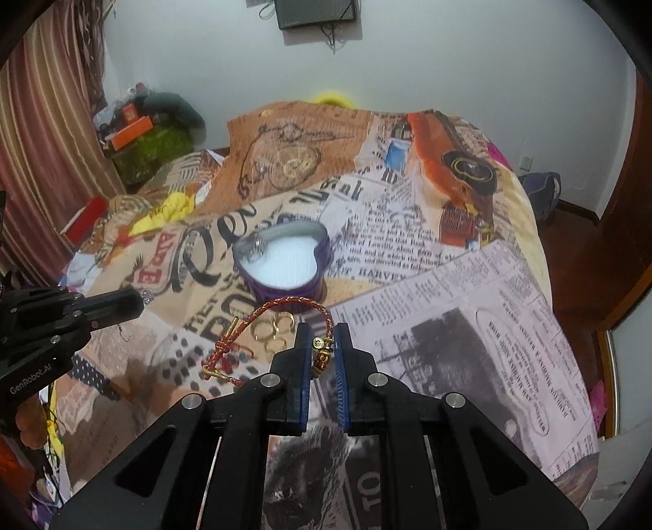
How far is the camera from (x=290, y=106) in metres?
0.638

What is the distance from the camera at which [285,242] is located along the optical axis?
0.887 ft

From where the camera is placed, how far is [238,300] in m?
0.240

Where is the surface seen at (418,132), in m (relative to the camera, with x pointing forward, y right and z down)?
(0.585, 0.280, -0.381)

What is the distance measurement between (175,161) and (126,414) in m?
1.179

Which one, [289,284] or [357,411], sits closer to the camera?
[357,411]

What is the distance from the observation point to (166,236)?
0.338 metres

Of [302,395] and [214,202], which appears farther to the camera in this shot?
[214,202]

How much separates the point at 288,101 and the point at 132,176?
1.317 m

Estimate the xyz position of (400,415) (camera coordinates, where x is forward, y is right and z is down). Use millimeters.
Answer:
(61, 24, 42)

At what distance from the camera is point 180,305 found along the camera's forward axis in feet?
0.846

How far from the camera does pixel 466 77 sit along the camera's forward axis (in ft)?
2.733

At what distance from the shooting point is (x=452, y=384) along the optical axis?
155mm

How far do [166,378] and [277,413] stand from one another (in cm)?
16.1

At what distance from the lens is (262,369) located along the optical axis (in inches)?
7.27

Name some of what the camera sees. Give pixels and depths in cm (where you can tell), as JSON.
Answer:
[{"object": "red-and-gold braided bracelet", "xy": [261, 326]}, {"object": "bedspread", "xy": [448, 294], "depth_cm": 21.4}]

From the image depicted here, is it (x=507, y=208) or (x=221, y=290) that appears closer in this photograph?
(x=221, y=290)

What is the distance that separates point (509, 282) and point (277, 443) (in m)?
0.260
